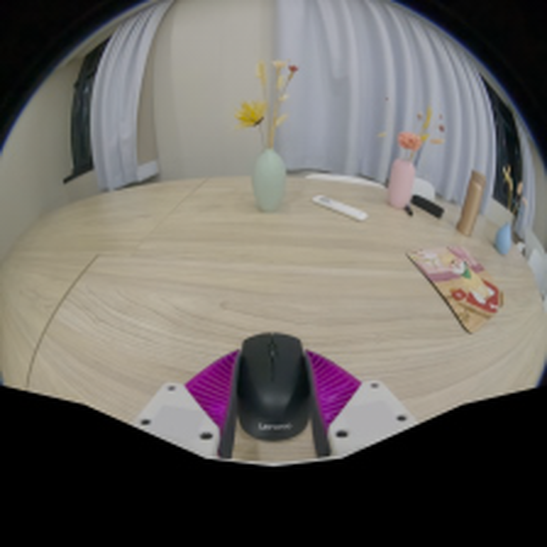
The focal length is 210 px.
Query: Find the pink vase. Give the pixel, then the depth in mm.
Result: x=404, y=177, 456 mm
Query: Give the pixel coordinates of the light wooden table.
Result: x=172, y=282
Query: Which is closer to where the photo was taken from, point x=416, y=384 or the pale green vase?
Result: point x=416, y=384
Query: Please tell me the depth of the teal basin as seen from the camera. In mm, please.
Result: not visible
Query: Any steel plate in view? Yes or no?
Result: no
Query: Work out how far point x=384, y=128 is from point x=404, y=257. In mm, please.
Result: about 854 mm
